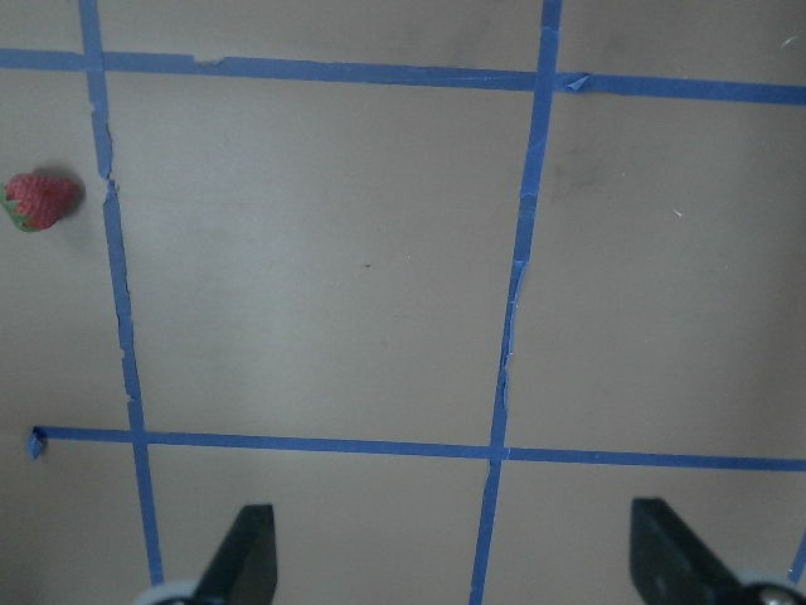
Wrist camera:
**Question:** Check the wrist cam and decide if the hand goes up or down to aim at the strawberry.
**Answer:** up

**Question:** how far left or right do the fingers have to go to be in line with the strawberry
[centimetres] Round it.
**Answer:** 22 left

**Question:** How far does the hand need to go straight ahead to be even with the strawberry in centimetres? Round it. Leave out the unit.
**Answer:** 17

